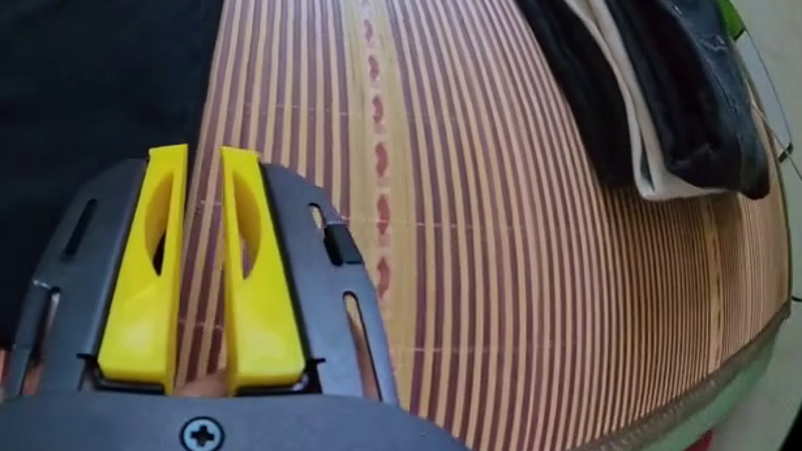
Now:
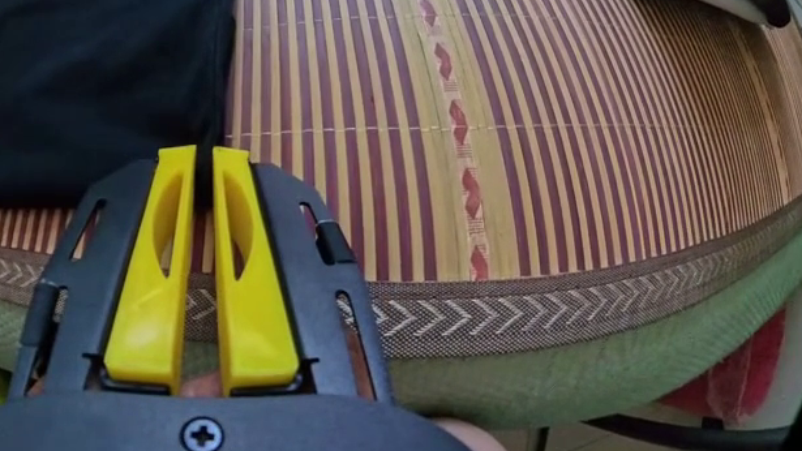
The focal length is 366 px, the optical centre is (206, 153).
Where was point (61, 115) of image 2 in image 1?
[10, 257]
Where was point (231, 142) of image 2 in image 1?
hidden
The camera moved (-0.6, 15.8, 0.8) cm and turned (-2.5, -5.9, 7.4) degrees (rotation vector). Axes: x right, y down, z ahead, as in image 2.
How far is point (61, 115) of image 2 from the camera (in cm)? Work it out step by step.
Same point in image 1: (10, 257)
Lens distortion: too large to triangulate
Depth ≈ 36.3 cm
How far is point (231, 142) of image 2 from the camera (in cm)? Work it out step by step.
Same point in image 1: hidden, so can't triangulate
Depth ≈ 31.1 cm
